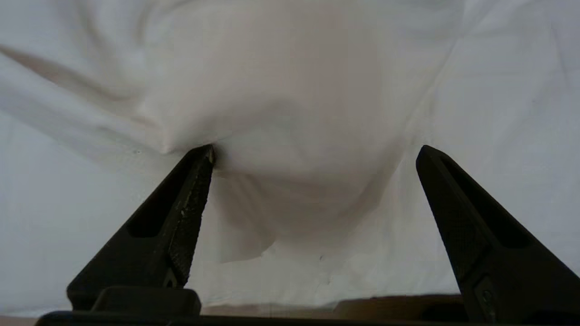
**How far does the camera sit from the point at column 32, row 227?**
18.0 cm

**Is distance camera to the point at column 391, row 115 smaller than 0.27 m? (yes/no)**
yes

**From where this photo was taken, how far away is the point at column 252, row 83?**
13.6 cm

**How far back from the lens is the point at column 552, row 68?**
16.7 cm

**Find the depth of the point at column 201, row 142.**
13.9 cm

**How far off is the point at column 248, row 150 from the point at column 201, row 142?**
2.2 cm

